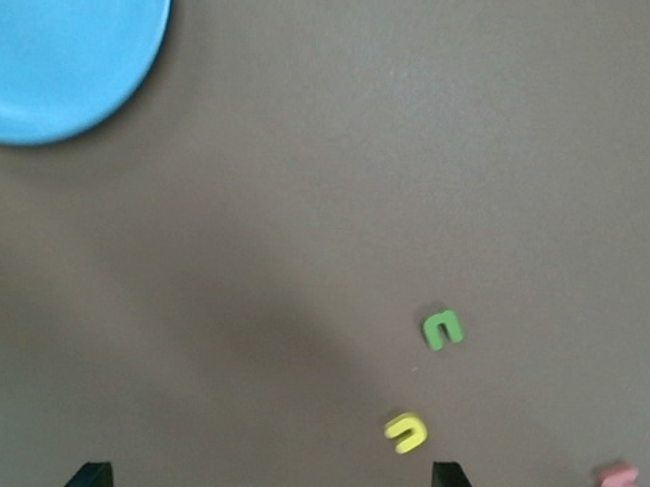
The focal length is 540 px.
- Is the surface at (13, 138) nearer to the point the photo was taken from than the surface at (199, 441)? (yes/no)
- Yes
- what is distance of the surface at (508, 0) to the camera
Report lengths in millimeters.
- 340 millimeters
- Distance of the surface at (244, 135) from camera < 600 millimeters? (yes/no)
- Yes
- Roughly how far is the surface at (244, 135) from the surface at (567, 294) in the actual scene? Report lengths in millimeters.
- 239 millimeters
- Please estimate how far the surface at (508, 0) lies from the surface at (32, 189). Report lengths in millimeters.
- 329 millimeters
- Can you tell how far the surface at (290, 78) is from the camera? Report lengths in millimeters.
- 347 millimeters
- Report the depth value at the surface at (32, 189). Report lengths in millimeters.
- 357 millimeters
